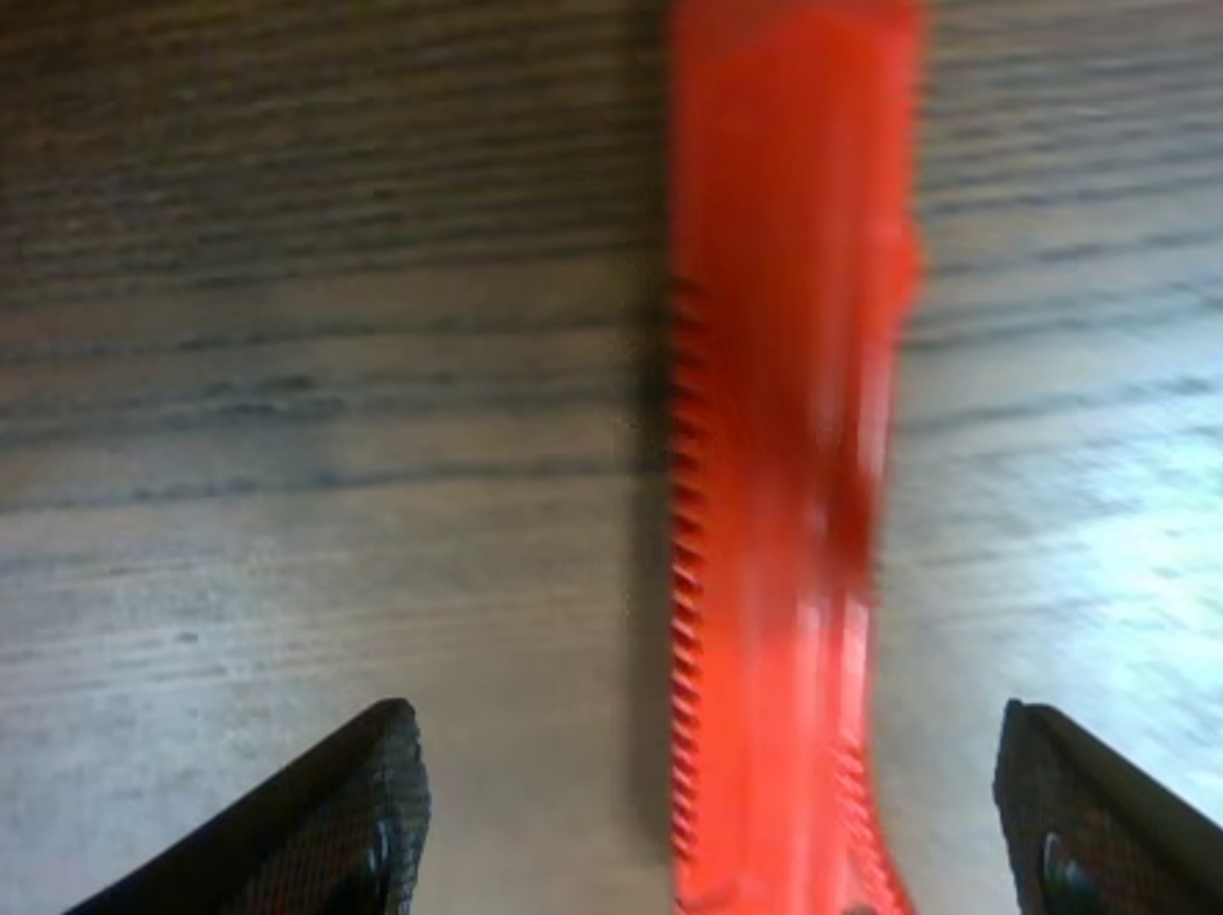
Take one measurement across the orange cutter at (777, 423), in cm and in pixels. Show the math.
Real span ≈ 2.5 cm
Edge pixels: (674, 423), (889, 423)
Span in pixels = 889 - 674 = 215 px
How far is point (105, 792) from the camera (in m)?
0.139
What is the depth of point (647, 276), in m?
0.104
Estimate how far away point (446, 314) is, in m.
0.106
